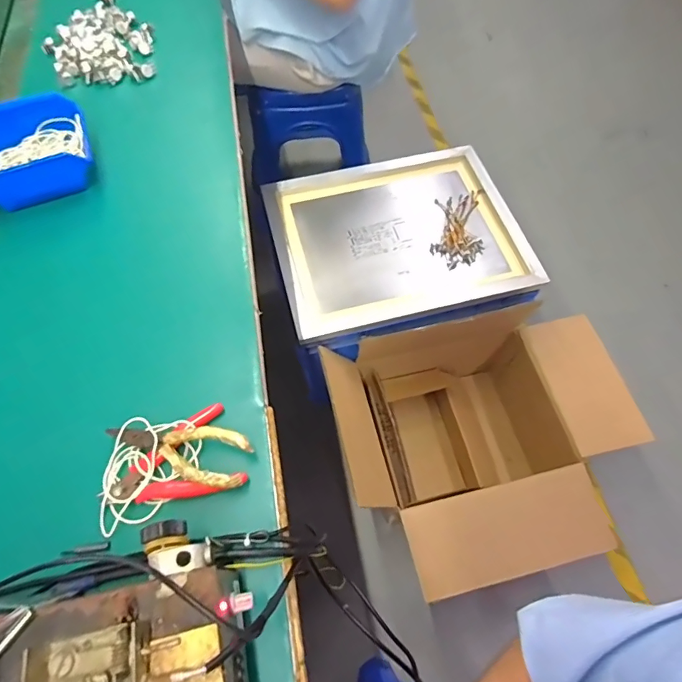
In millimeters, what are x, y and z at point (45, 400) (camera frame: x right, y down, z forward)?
(-320, 64, 499)

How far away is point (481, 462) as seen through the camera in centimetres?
110.1

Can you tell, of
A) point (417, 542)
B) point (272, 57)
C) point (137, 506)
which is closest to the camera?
point (137, 506)

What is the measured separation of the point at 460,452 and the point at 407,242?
1.734 ft

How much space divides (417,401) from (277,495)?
2.638 feet

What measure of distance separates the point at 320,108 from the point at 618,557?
1.26m

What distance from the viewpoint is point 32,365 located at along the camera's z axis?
0.50 meters

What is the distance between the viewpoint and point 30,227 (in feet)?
1.78

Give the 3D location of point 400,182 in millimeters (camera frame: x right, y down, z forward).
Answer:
(141, -376, 1096)

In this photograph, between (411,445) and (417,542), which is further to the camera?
(411,445)

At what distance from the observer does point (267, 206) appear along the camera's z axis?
102.4 centimetres

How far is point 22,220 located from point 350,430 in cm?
58.5

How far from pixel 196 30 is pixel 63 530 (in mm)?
725

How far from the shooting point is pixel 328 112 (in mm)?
1146

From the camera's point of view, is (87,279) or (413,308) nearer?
(87,279)

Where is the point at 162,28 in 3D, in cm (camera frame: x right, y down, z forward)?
(-28.3, -49.5, 72.9)

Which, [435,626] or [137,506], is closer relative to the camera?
[137,506]

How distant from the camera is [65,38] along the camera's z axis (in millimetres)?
688

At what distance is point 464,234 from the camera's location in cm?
98.4

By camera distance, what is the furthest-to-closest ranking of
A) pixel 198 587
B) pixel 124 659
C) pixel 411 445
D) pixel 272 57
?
pixel 411 445 > pixel 272 57 > pixel 198 587 > pixel 124 659

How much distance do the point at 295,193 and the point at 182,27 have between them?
396 millimetres

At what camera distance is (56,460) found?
489 mm

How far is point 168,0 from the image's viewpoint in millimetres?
757
